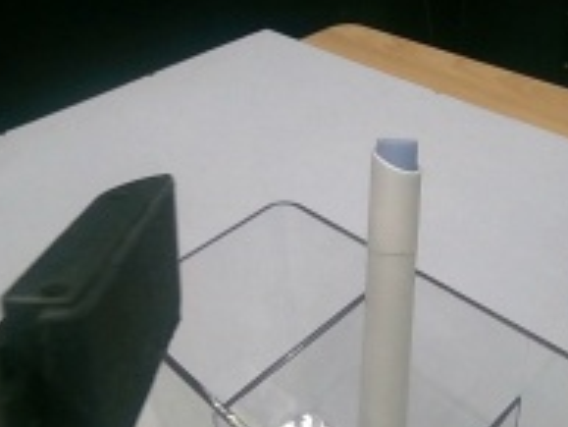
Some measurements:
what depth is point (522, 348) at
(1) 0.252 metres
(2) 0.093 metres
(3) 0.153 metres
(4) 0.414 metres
3
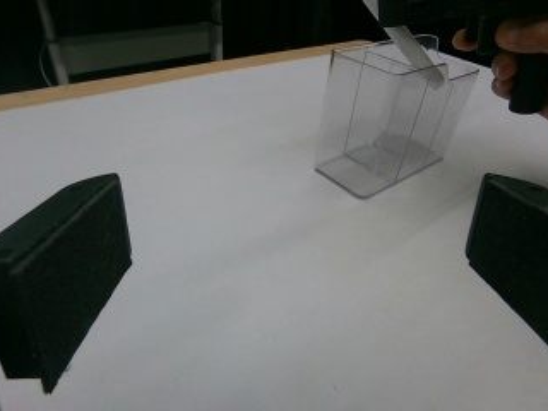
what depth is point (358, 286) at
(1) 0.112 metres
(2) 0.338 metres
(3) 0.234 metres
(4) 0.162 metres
3
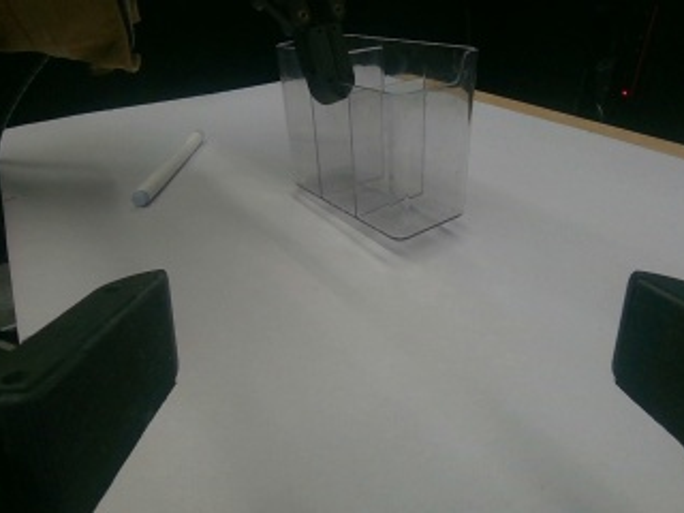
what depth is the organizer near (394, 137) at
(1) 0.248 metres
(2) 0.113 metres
1
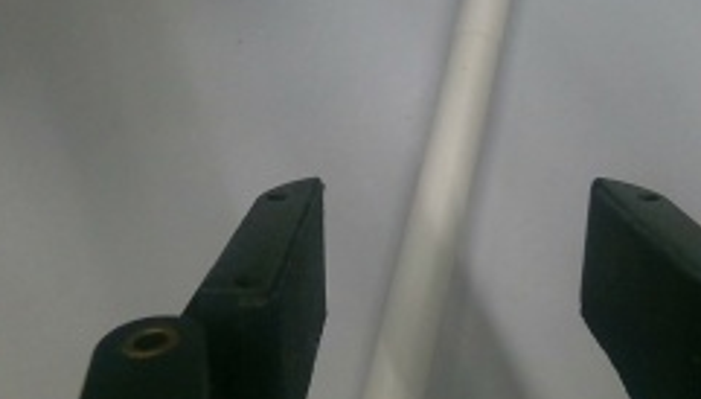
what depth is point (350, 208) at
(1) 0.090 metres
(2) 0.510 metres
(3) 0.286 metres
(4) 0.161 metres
4
